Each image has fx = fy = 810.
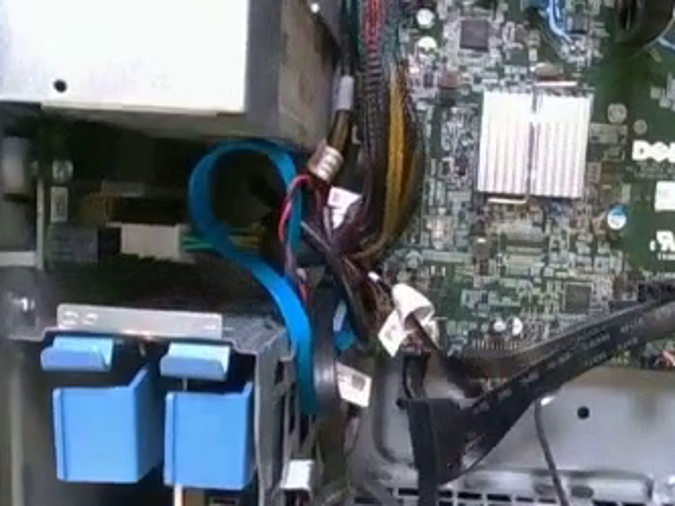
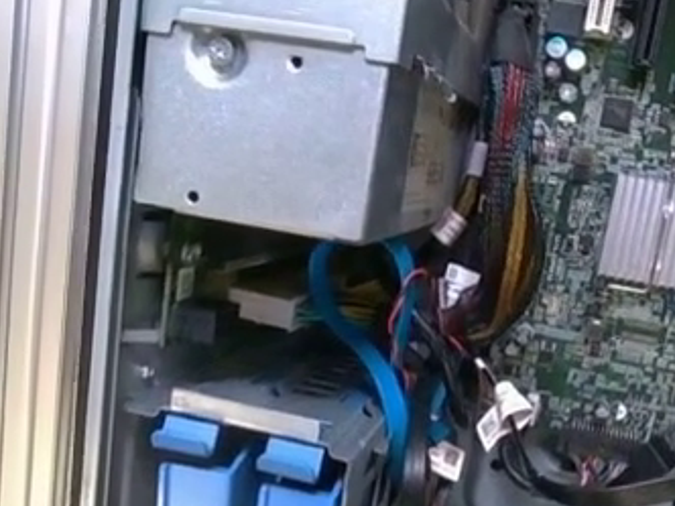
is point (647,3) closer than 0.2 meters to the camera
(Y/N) N
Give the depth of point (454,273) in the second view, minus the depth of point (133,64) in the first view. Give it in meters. 0.10 meters
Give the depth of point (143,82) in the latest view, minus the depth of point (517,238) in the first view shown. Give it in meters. -0.12 meters
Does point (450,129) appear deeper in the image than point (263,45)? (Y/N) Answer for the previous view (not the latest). Y
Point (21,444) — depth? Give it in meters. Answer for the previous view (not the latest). 0.23 meters
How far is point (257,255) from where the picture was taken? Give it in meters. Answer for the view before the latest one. 0.27 meters
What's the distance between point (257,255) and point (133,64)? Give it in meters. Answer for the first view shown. 0.09 meters
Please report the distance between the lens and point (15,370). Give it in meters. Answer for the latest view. 0.43 meters
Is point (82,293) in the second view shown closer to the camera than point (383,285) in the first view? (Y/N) Y
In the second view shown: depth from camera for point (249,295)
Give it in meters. 0.27 meters
